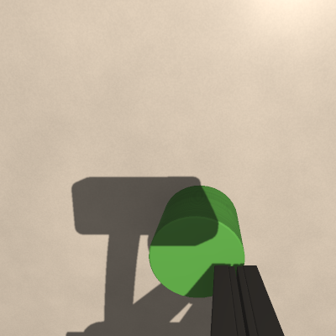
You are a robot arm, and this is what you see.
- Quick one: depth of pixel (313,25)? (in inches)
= 3.7
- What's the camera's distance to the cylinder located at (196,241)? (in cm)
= 9.2
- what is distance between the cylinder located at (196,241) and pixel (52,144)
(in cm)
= 7.9
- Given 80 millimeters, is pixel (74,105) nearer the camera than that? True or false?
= false
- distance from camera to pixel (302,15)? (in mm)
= 94
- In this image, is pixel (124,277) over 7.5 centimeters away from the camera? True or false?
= true
